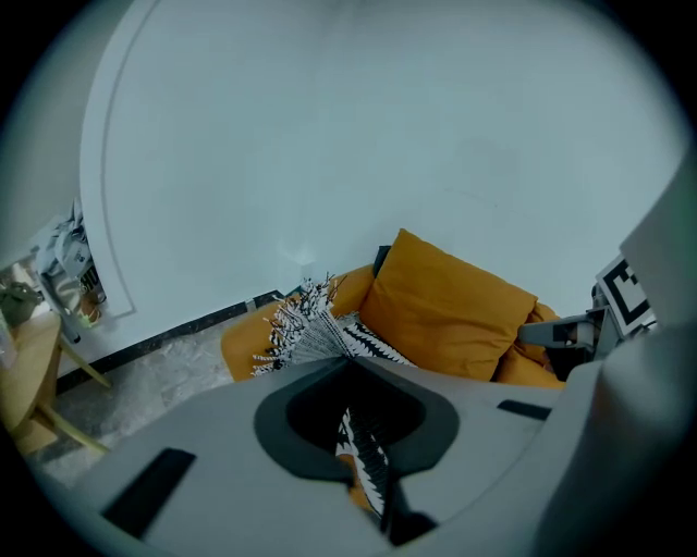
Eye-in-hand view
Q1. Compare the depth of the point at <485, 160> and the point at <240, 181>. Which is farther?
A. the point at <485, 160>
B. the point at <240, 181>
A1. B.

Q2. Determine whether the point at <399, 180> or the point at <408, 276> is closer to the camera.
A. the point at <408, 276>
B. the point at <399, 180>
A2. A.

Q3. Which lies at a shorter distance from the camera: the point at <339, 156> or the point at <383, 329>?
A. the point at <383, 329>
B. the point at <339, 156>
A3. A.

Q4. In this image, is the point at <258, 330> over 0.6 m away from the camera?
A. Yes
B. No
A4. B.

